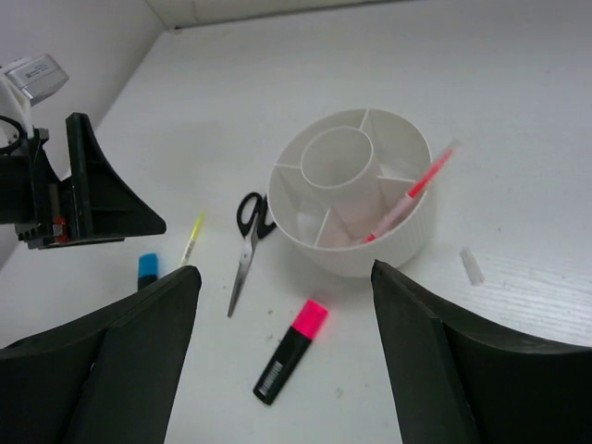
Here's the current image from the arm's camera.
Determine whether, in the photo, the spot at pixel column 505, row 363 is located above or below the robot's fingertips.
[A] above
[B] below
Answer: B
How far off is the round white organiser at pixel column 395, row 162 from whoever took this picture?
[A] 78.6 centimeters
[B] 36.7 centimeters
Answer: B
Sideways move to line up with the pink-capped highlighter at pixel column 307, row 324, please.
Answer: Right 1.5 centimeters.
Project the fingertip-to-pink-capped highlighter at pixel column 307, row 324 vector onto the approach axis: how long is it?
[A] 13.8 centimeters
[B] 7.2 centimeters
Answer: B
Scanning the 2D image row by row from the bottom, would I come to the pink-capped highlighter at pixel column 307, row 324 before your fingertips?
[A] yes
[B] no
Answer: A
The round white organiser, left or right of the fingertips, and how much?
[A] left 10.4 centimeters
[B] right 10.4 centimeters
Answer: B
